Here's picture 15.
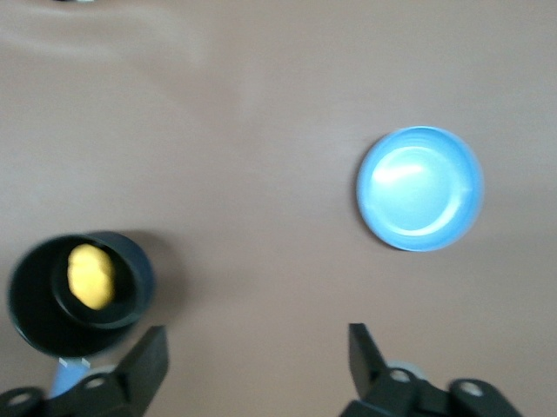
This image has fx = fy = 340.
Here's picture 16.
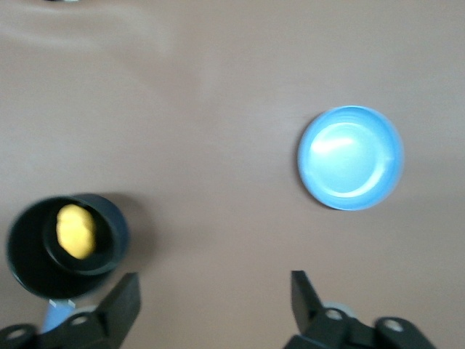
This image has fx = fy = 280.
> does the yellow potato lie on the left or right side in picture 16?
left
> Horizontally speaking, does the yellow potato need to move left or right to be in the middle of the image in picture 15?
right
